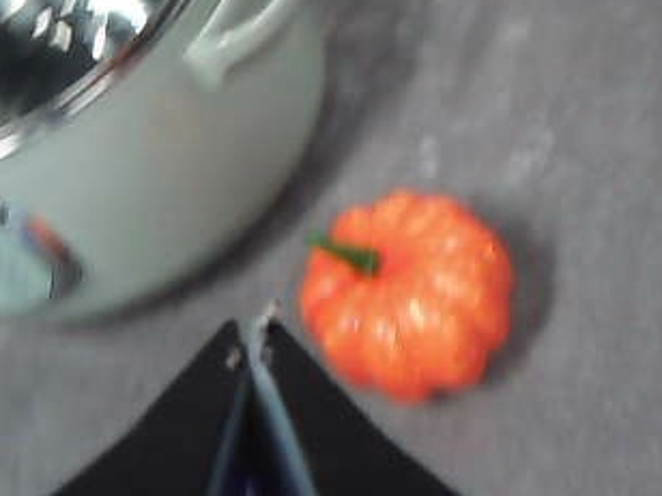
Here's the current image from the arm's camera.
### The orange pumpkin width? I need it in centimetres. Digits only.
7.9

